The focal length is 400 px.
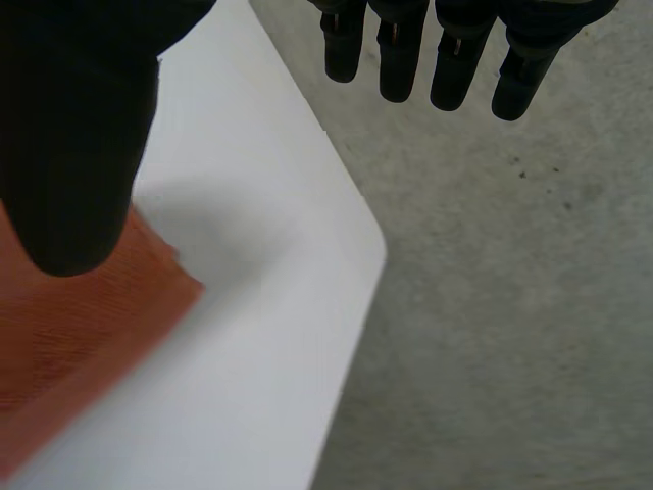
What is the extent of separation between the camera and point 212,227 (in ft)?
0.90

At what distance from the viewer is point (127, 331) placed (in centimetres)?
18.8

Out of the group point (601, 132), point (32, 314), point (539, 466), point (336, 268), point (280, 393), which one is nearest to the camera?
point (32, 314)

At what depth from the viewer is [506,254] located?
583 millimetres

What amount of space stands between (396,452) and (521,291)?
421 millimetres

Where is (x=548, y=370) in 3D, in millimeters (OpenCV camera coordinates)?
(357, 204, 632)

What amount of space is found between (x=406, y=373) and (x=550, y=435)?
25.9 centimetres

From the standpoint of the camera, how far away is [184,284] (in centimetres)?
23.0

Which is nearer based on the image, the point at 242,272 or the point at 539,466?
the point at 242,272

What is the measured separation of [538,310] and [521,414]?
0.20 m

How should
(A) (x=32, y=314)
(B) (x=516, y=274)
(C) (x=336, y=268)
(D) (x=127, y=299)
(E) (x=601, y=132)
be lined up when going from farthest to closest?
(B) (x=516, y=274), (E) (x=601, y=132), (C) (x=336, y=268), (D) (x=127, y=299), (A) (x=32, y=314)

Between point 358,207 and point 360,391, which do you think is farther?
point 360,391

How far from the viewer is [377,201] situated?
1.992ft

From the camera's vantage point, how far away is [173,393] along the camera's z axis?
0.20 meters

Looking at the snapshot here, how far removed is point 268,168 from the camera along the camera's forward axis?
37.9 centimetres

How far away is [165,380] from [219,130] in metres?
0.21

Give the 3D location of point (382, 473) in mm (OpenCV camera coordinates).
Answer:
(122, 477, 823)

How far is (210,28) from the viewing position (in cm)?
40.2

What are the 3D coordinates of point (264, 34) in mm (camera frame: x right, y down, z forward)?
(-80, -284, 548)

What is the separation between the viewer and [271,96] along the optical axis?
467 millimetres

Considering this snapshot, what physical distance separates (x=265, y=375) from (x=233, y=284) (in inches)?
2.45

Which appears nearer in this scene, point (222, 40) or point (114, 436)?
point (114, 436)

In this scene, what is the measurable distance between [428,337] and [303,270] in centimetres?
39.4
